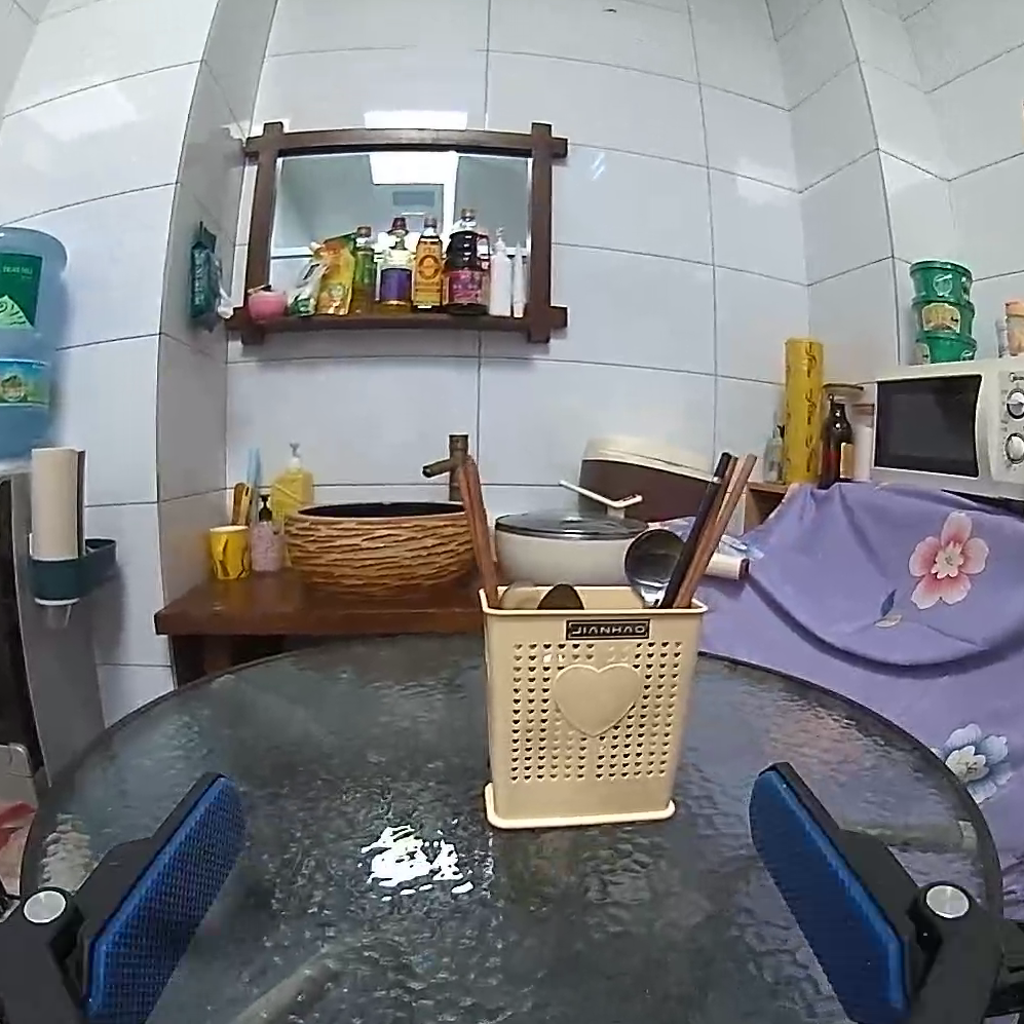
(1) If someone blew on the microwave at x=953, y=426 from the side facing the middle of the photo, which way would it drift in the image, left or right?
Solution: Right.
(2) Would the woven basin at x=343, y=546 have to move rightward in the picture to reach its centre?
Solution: Yes.
